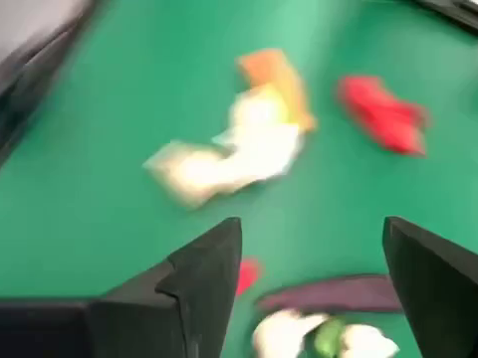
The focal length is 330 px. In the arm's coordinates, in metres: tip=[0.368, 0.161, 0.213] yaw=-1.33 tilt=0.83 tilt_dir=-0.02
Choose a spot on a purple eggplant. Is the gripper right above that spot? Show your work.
Purple eggplant: pixel (354, 292)
Going straight down, the gripper lands at: (229, 292)
Error right in the image ≈ 0.113 m
Error up in the image ≈ 0.002 m
Image right, in the arm's axes = (cos(yaw), sin(yaw)) = (cos(-1.33), sin(-1.33)) = (0.238, -0.971)
Image up, in the arm's axes = (-sin(yaw), cos(yaw)) = (0.971, 0.238)
Move = error right × image right + error up × image up = 0.113 × (0.238, -0.971) + 0.002 × (0.971, 0.238) = (0.029, -0.109) m
Target = tip + move = (0.368, 0.161) + (0.029, -0.109) = (0.397, 0.052) m
Length of the move = √(0.029² + (-0.109)²) = 0.113 m
Lined up (within 0.02 m)? 0.113 ≥ 0.02, so no
